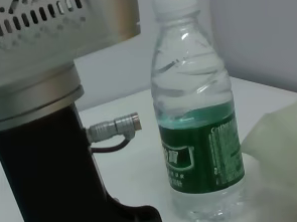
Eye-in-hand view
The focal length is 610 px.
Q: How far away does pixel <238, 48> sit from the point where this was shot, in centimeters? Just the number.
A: 85.4
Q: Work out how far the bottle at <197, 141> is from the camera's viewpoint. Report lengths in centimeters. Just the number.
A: 44.6
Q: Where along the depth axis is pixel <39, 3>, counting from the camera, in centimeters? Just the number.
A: 23.8
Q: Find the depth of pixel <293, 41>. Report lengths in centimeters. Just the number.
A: 73.4
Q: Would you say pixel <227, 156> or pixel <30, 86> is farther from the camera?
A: pixel <227, 156>
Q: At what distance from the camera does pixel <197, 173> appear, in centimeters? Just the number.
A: 45.4
